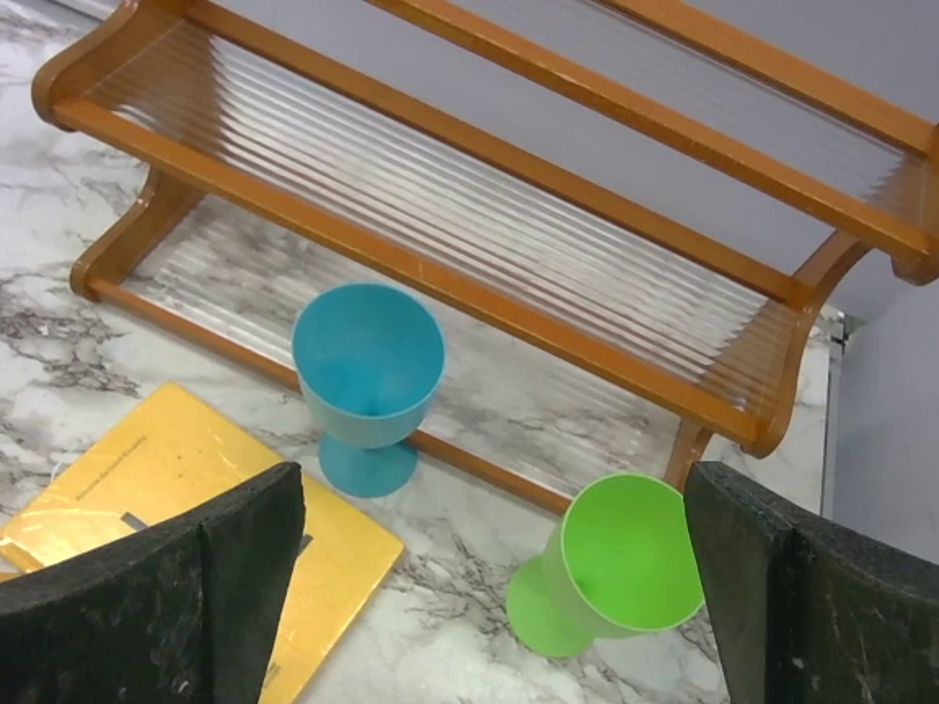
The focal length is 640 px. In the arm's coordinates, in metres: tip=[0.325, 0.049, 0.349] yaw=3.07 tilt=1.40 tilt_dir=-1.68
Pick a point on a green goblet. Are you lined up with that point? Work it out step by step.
Green goblet: pixel (612, 563)
Going straight down, the gripper lands at: (400, 660)
Gap right in the image ~ 0.122 m
Gap up in the image ~ 0.048 m
Image right, in the arm's axes = (cos(yaw), sin(yaw)) = (cos(3.07), sin(3.07)) = (-0.997, 0.072)
Image up, in the arm's axes = (-sin(yaw), cos(yaw)) = (-0.072, -0.997)
Move = gap right * image right + gap up * image up = 0.122 * (-0.997, 0.072) + 0.048 * (-0.072, -0.997) = (-0.125, -0.039) m
Target = tip + move = (0.325, 0.049) + (-0.125, -0.039) = (0.200, 0.010) m
Length of the move = sqrt((-0.125)**2 + (-0.039)**2) = 0.131 m
Lined up (within 0.02 m)? 0.131 >= 0.02, so no
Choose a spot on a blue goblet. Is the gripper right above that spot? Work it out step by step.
Blue goblet: pixel (369, 383)
Going straight down, the gripper lands at: (400, 660)
Gap right in the image ~ -0.038 m
Gap up in the image ~ 0.158 m
Image right, in the arm's axes = (cos(yaw), sin(yaw)) = (cos(3.07), sin(3.07)) = (-0.997, 0.072)
Image up, in the arm's axes = (-sin(yaw), cos(yaw)) = (-0.072, -0.997)
Move = gap right * image right + gap up * image up = -0.038 * (-0.997, 0.072) + 0.158 * (-0.072, -0.997) = (0.027, -0.160) m
Target = tip + move = (0.325, 0.049) + (0.027, -0.160) = (0.352, -0.111) m
Length of the move = sqrt(0.027**2 + (-0.160)**2) = 0.162 m
Lined up (within 0.02 m)? 0.162 >= 0.02, so no
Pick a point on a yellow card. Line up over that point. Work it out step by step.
Yellow card: pixel (147, 506)
Going straight down, the gripper lands at: (400, 660)
Gap right in the image ~ -0.176 m
Gap up in the image ~ 0.092 m
Image right, in the arm's axes = (cos(yaw), sin(yaw)) = (cos(3.07), sin(3.07)) = (-0.997, 0.072)
Image up, in the arm's axes = (-sin(yaw), cos(yaw)) = (-0.072, -0.997)
Move = gap right * image right + gap up * image up = -0.176 * (-0.997, 0.072) + 0.092 * (-0.072, -0.997) = (0.169, -0.104) m
Target = tip + move = (0.325, 0.049) + (0.169, -0.104) = (0.494, -0.055) m
Length of the move = sqrt(0.169**2 + (-0.104)**2) = 0.198 m
Lined up to begin with (within 0.02 m)? 0.198 >= 0.02, so no
